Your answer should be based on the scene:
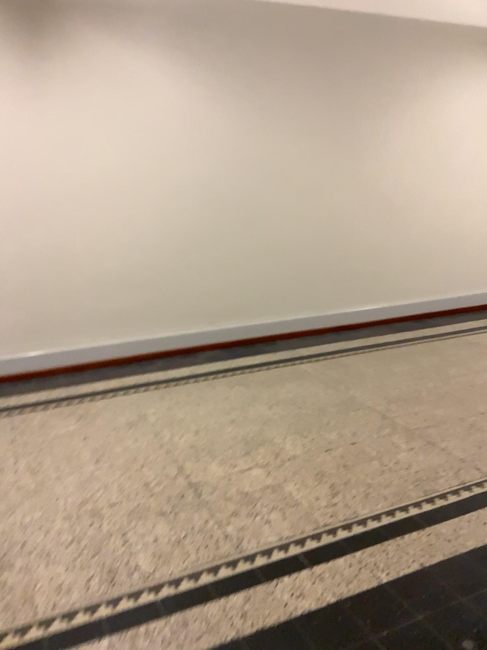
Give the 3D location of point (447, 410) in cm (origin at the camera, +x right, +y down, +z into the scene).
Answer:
(138, 57, 375)

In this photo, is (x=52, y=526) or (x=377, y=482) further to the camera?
(x=377, y=482)

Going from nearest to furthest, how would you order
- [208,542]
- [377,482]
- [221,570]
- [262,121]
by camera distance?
[221,570]
[208,542]
[377,482]
[262,121]

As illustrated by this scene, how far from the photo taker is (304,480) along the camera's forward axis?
113 inches

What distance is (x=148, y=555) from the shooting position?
7.60 ft

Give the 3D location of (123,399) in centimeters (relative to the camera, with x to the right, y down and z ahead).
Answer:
(-88, 54, 404)

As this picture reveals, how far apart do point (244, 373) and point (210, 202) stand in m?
1.57

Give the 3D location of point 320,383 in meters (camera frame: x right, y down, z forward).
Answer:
(0.59, 0.45, 4.26)

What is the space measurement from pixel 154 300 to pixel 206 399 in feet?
4.21

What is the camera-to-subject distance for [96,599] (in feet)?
6.82

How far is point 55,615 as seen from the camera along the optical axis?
2008mm

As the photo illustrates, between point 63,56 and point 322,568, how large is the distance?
3.96 m

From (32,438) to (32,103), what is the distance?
8.20ft

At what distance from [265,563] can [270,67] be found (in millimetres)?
4195

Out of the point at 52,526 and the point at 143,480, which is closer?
the point at 52,526

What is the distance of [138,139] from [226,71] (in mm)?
994

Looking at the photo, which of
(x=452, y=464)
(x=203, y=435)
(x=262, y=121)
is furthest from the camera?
(x=262, y=121)

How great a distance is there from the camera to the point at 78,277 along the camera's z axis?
458 cm

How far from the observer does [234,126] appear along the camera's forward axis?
4872 millimetres

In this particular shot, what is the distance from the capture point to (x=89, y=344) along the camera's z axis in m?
4.73

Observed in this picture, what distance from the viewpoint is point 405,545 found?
2.36 meters

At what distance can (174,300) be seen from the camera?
4.98 meters

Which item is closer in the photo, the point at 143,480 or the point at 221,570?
the point at 221,570
